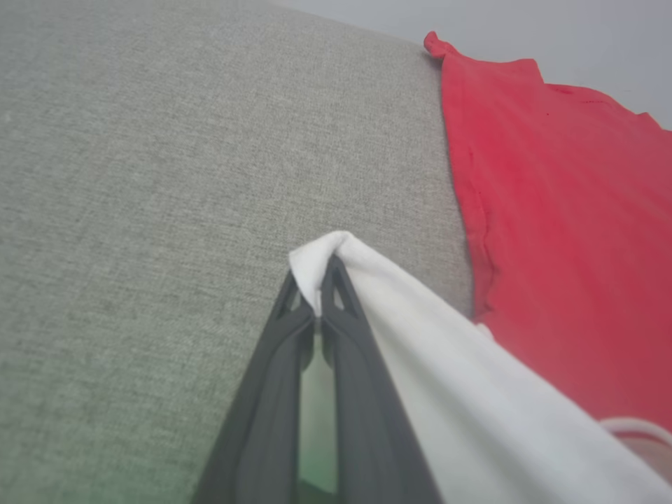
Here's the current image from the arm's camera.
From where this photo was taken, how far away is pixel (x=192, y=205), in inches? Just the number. 5.3
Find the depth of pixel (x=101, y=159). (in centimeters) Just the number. 13.8
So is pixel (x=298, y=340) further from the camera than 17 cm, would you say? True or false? False
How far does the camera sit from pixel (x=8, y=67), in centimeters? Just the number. 16.1
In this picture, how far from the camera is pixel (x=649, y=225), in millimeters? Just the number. 177
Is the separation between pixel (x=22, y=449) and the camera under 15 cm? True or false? True
